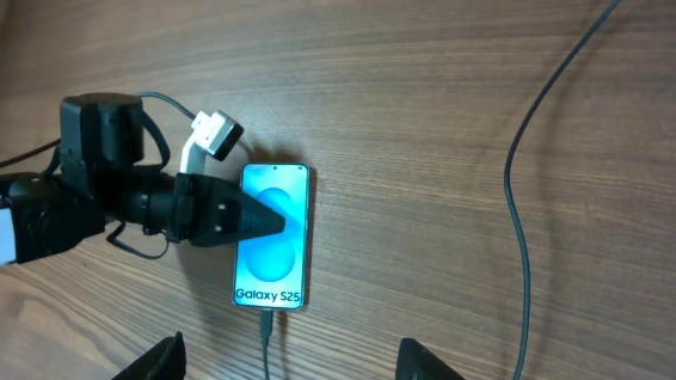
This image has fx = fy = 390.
### How far to go forward till I'm level with the phone? [cm] A rough figure will do. Leave out the unit.
26

### The phone is to the right of the end effector, true? Return a boolean.
false

